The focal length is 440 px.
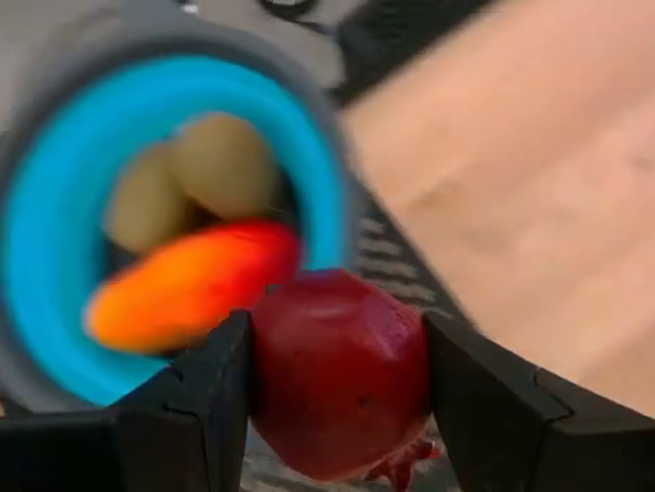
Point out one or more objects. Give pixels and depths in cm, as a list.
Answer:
- dark red toy ball [339,372]: 8.6 cm
- round blue bowl [42,234]: 24.0 cm

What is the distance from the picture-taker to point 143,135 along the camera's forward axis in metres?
0.259

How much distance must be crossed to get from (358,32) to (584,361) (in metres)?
0.365

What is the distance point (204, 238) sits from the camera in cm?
21.9

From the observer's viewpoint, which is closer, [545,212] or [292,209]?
[292,209]

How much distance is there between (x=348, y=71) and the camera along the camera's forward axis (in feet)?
1.440

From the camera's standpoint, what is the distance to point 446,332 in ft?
0.305

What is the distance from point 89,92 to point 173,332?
139mm

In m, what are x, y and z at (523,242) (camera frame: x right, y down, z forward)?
(0.166, -0.003, 0.386)

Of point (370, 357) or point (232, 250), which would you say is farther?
point (232, 250)

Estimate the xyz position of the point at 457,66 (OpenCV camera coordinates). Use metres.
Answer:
(0.124, -0.171, 0.431)

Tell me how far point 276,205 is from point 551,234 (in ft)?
0.858

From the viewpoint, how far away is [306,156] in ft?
0.728

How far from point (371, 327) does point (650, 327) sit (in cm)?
36.7

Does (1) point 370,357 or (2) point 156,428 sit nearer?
(2) point 156,428

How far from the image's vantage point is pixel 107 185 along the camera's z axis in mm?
265

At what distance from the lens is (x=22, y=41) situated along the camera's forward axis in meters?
1.610

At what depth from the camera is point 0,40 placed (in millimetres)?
1627
